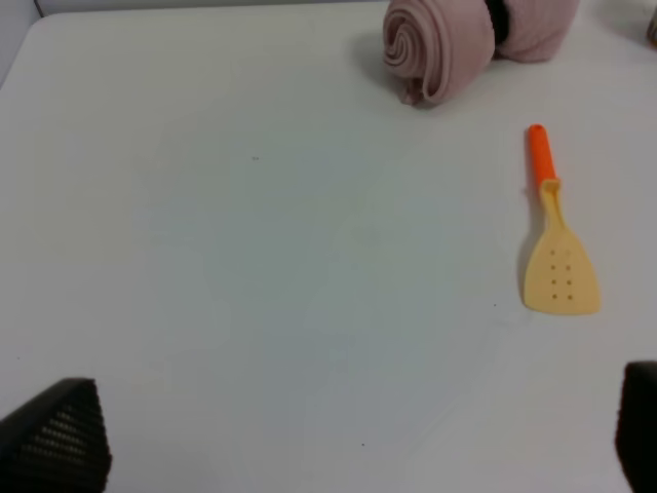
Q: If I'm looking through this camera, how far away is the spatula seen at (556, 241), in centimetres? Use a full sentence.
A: Measured from the camera, the spatula seen at (556, 241) is 43.5 centimetres away.
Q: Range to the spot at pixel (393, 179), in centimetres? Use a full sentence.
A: The camera is separated from the spot at pixel (393, 179) by 48.0 centimetres.
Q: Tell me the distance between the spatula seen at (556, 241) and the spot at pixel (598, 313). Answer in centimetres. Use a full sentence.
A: In the real scene, the spatula seen at (556, 241) and the spot at pixel (598, 313) are separated by 5.8 centimetres, point to point.
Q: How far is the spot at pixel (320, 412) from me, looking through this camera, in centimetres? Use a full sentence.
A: The spot at pixel (320, 412) is at a depth of 36.5 centimetres.
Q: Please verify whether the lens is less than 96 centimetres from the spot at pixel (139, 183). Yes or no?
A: Yes.
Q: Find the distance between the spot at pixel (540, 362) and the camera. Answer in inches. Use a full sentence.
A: The depth of the spot at pixel (540, 362) is 15.1 inches.
